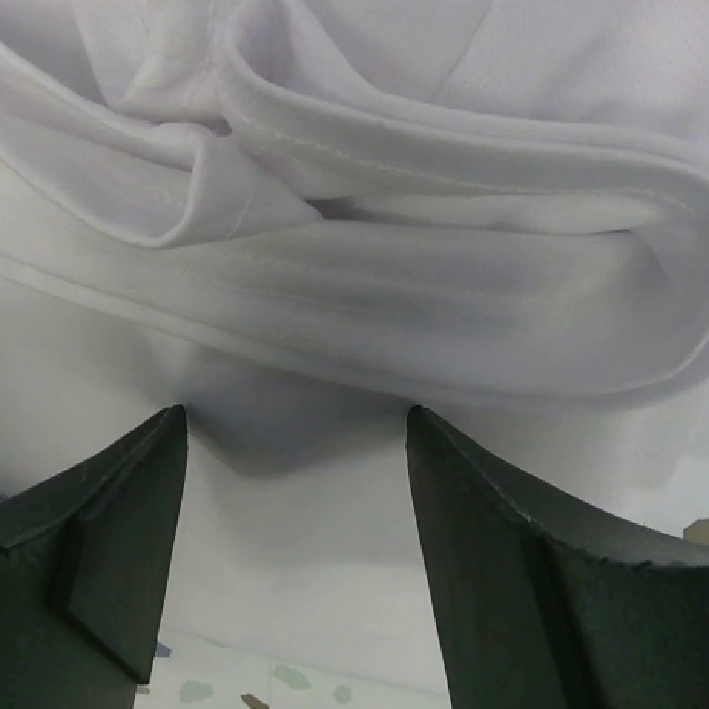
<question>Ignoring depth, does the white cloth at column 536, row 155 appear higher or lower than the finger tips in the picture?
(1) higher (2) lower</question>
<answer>1</answer>
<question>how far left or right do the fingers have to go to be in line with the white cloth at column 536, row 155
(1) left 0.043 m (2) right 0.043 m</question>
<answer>2</answer>
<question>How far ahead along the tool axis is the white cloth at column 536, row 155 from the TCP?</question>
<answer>0.012 m</answer>
